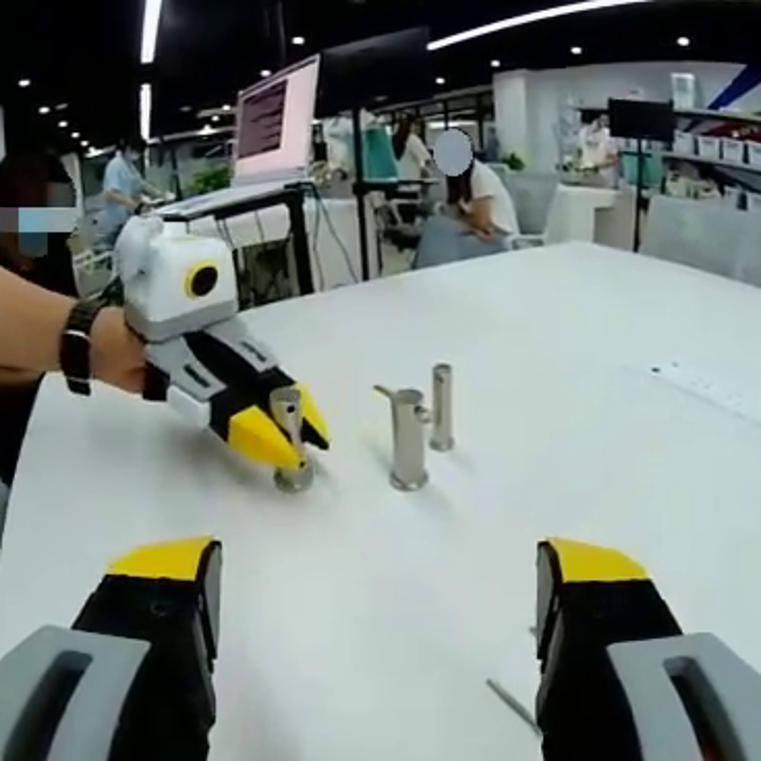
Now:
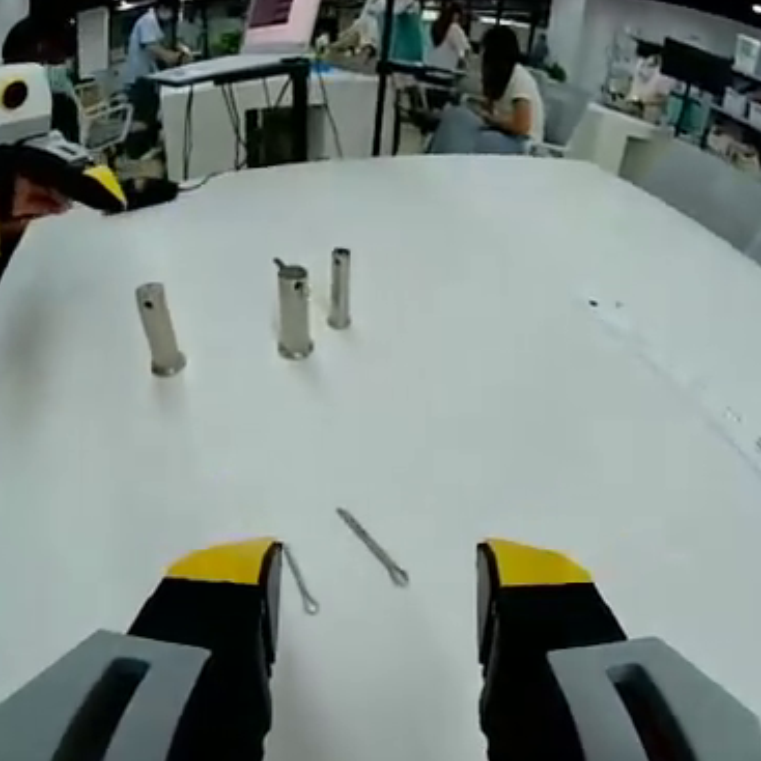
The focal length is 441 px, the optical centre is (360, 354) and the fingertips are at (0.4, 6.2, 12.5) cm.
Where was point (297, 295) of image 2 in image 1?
[415, 420]
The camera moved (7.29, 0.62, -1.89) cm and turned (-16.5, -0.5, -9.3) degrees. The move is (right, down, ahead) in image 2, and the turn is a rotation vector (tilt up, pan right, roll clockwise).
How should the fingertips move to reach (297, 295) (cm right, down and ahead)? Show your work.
In image 1: (415, 420)
Lens distortion: small
Corrected for the turn = (415, 420) rotated by (16.5, 0.5, 9.3) degrees = (418, 301)
Parallax in x = 418 − 297 = 121 px
Pixels from centre = 418 − 360 = 58 px
Depth = (focal length × move right − pixels from centre × move ahead) / parallax = (441 × 7.29 − 58 × (-1.89)) / 121 = (3214.89 − (-109.62)) / 121 = 3324.51 / 121 = 27.5 cm
Right of the camera = (x − centre x) × depth / focal length = (297 − 360) × 27.5 / 441 = -3.9 cm
Down from the camera = (y − centre y) × depth / focal length = (295 − 354) × 27.5 / 441 = -3.7 cm
Offset = (right, down, depth) − fingertips = (-3.9, -3.7, 27.5) − (0.4, 6.2, 12.5) = (-4.3, -9.9, 15.0) cm
Would closing now pinch that exact spot? no
